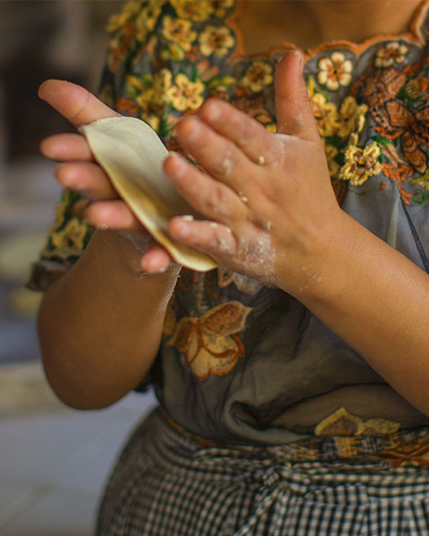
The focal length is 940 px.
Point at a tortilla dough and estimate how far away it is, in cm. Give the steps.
Position in the image: (144, 180)
Endpoints: (105, 118), (199, 270)
Span in pixels = √((199 − 105)² + (270 − 118)²) = 179 px
Real span ≈ 12.0 cm
Distance from the camera = focal length × real span ÷ span in pixels = 940 × 12.0 ÷ 179 = 63.0 cm
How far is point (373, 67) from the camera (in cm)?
82.4
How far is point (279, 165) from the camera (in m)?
0.591
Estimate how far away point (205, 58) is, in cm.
88.8
